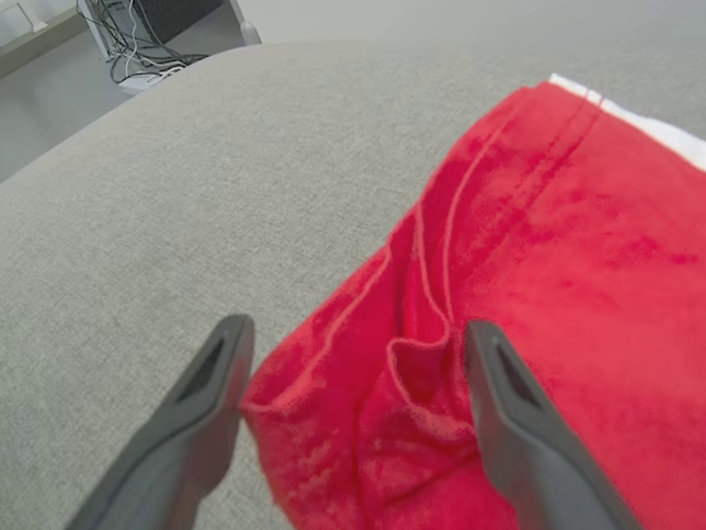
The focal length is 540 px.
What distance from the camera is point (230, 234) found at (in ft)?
0.90

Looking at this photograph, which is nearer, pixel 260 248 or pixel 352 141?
pixel 260 248

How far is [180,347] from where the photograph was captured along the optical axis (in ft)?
0.73

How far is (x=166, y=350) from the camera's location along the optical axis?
224 mm

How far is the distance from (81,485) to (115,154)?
0.27 metres

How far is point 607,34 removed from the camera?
59.3cm

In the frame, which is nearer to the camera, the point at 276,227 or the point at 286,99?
the point at 276,227

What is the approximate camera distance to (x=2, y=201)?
0.39 meters

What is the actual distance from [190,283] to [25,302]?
99 millimetres

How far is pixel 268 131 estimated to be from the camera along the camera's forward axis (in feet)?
1.19

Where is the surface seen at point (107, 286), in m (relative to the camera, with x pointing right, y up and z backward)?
(-0.122, -0.011, -0.271)

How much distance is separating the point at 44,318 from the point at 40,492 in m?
0.10

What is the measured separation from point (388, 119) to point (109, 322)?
0.636 feet

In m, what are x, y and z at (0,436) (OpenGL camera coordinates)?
(-0.144, -0.070, -0.216)

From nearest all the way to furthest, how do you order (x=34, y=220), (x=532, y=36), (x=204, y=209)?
(x=204, y=209), (x=34, y=220), (x=532, y=36)

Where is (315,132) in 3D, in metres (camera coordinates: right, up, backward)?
(-0.023, 0.082, -0.340)

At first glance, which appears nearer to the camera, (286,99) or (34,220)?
(34,220)

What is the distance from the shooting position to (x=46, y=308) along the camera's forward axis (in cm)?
27.2

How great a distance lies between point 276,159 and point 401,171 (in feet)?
0.28

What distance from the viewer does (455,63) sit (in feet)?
1.26

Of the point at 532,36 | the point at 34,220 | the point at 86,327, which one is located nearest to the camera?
the point at 86,327

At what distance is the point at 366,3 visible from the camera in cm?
81.3

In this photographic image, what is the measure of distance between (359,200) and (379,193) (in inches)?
0.42
